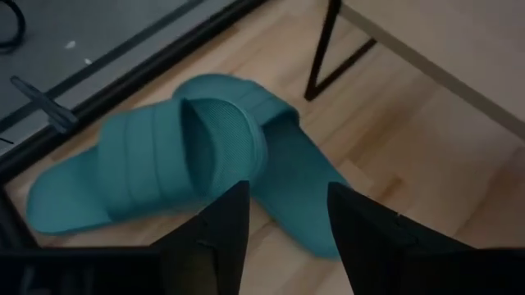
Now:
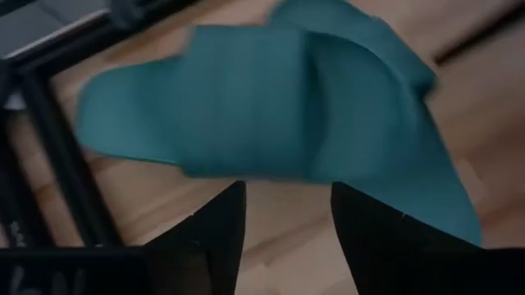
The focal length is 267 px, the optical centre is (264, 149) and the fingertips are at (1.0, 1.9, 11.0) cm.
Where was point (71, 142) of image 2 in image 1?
[27, 235]
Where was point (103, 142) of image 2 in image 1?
[53, 222]
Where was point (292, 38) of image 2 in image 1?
[173, 107]
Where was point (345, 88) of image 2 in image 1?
[220, 130]
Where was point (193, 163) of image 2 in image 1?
[115, 209]
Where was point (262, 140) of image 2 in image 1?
[161, 177]
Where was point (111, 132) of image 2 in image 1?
[60, 212]
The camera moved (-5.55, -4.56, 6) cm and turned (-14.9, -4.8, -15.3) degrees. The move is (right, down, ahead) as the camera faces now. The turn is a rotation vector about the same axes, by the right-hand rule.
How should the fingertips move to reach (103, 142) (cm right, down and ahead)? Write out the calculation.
Match in image 1: (53, 222)
Lens distortion: small
With the camera's turn undone = (53, 222) rotated by (14.9, 4.8, 15.3) degrees = (87, 99)
Shift in y = 99 - 142 = -43 px
Pixels from centre = 99 - 149 = -50 px
Depth = (focal length · move down - pixels from centre · move ahead) / shift = (267 · (-4.56) - (-50) · 6) / (-43) = (-1217.52 - (-300)) / (-43) = -917.52 / (-43) = 21.3 cm
Right of the camera = (x - centre x) · depth / focal length = (103 - 264) · 21.3 / 267 = -12.8 cm
Down from the camera = (y - centre y) · depth / focal length = (142 - 149) · 21.3 / 267 = -0.6 cm
From the fingertips = (right, down, depth) - fingertips = (-12.8, -0.6, 21.3) - (1.0, 1.9, 11.0) = (-13.8, -2.5, 10.3) cm
Between the fingers? no
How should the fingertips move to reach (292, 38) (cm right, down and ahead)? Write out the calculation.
Match in image 1: (173, 107)
Lens distortion: small
With the camera's turn undone = (173, 107) rotated by (14.9, 4.8, 15.3) degrees = (215, 12)
Shift in x = 215 - 292 = -77 px
Pixels from centre = 215 - 264 = -49 px
Depth = (focal length · move right - pixels from centre · move ahead) / shift = (267 · (-5.55) - (-49) · 6) / (-77) = (-1481.85 - (-294)) / (-77) = -1187.85 / (-77) = 15.4 cm
Right of the camera = (x - centre x) · depth / focal length = (292 - 264) · 15.4 / 267 = 1.6 cm
Down from the camera = (y - centre y) · depth / focal length = (38 - 149) · 15.4 / 267 = -6.4 cm
From the fingertips = (right, down, depth) - fingertips = (1.6, -6.4, 15.4) - (1.0, 1.9, 11.0) = (0.6, -8.3, 4.4) cm
Between the fingers? no
